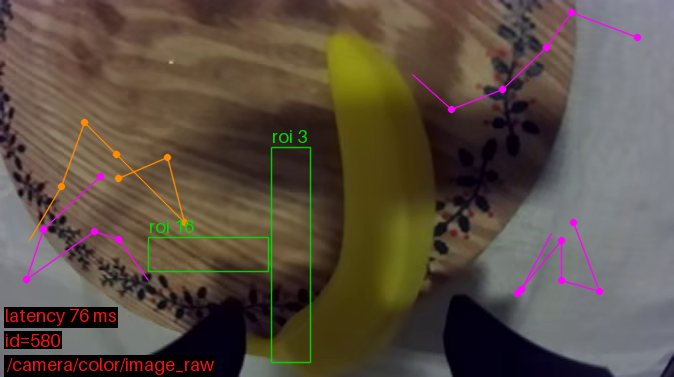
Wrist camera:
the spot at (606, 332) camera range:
193 mm
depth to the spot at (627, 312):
185 mm
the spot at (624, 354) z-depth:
198 mm
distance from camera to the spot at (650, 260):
173 mm
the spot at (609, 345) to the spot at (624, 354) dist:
23 mm
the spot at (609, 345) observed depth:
196 mm
